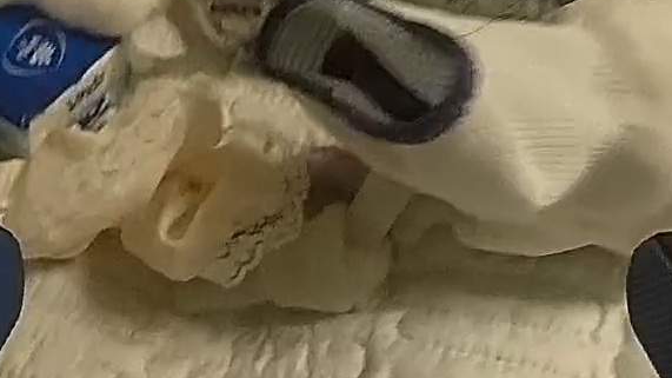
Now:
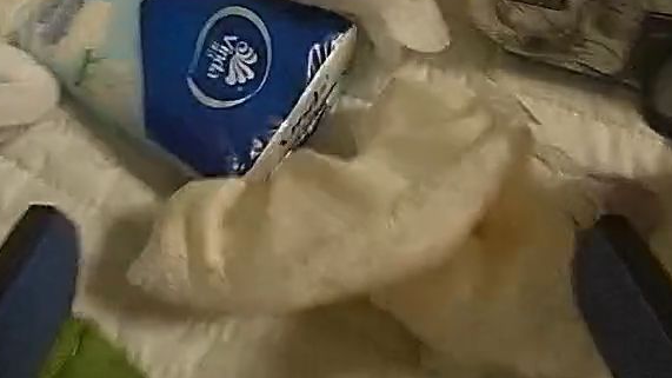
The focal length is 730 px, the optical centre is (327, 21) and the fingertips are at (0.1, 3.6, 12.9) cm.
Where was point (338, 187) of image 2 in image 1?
[71, 150]
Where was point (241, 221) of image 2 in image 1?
[17, 188]
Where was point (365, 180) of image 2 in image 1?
[88, 142]
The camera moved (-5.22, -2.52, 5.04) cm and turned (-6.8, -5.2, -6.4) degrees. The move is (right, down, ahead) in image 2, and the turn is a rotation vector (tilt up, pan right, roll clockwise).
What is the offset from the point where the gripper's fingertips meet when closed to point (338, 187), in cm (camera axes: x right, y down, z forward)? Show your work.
In image 1: (71, 150)
Lens distortion: too large to triangulate
Estimated depth ≈ 13.0 cm
Right of the camera = (x - centre x) · depth / focal length = (338 - 327) · 13.0 / 730 = 0.2 cm
Down from the camera = (y - centre y) · depth / focal length = (187 - 21) · 13.0 / 730 = 3.0 cm
Offset = (right, down, depth) - fingertips = (0.2, 3.0, 13.0) - (0.1, 3.6, 12.9) = (0.1, -0.6, 0.1) cm
If I closed now, would that point be between the fingertips? yes
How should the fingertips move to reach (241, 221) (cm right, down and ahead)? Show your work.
In image 1: (17, 188)
Lens distortion: noticeable, but triangulation still works here
With the camera's turn undone = (17, 188) rotated by (6.8, 5.2, 6.4) degrees = (86, 65)
Disparity in y = 65 - 221 = -156 px
Pixels from centre = 65 - 21 = 44 px
Depth = (focal length · move down - pixels from centre · move ahead) / disparity = (730 · (-2.52) - 44 · 5.04) / (-156) = (-1839.6 - 221.76) / (-156) = -2061.36 / (-156) = 13.2 cm
Right of the camera = (x - centre x) · depth / focal length = (241 - 327) · 13.2 / 730 = -1.6 cm
Down from the camera = (y - centre y) · depth / focal length = (221 - 21) · 13.2 / 730 = 3.6 cm
Offset = (right, down, depth) - fingertips = (-1.6, 3.6, 13.2) - (0.1, 3.6, 12.9) = (-1.7, 0.0, 0.3) cm
If I closed now, would that point be between the fingertips? yes
